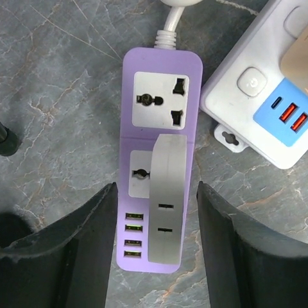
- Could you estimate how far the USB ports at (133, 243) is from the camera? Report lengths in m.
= 0.203
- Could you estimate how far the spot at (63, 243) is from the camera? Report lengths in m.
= 0.072
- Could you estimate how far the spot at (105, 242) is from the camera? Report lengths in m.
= 0.108
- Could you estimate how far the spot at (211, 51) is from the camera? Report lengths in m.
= 0.192
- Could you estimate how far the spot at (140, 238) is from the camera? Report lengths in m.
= 0.200
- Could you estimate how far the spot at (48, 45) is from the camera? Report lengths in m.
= 0.195
